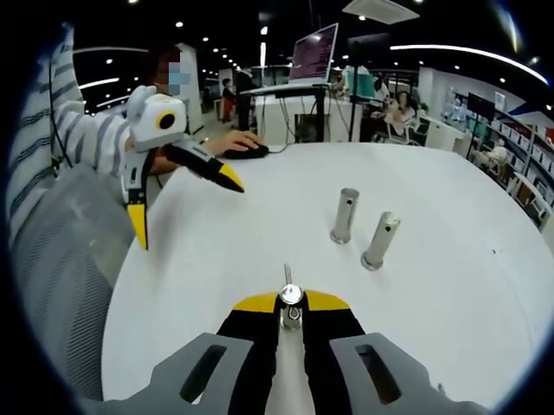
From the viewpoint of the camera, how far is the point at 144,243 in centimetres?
13.8

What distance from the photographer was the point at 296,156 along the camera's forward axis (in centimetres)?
42.3

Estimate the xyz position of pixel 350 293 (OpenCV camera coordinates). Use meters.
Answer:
(0.062, 0.079, 0.157)

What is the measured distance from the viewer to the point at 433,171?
14.96 inches

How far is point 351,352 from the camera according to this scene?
46mm

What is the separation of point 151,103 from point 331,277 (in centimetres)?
28.2

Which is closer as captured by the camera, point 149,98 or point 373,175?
point 149,98

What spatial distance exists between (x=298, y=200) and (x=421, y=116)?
147.62 inches

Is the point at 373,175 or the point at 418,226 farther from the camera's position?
the point at 373,175

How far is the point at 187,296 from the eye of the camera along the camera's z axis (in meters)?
0.154

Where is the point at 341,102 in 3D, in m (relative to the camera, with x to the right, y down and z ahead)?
(0.582, -1.149, 1.627)

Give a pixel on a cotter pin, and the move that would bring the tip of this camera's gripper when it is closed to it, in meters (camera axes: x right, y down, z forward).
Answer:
[287, 275], offset (-0.002, 0.002, 0.051)

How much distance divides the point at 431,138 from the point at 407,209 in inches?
129.42

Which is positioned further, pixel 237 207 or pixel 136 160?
pixel 237 207

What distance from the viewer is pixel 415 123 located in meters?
2.544

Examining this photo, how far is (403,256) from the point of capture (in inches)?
7.29

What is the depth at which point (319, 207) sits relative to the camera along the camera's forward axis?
26.3 centimetres

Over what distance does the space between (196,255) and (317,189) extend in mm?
211
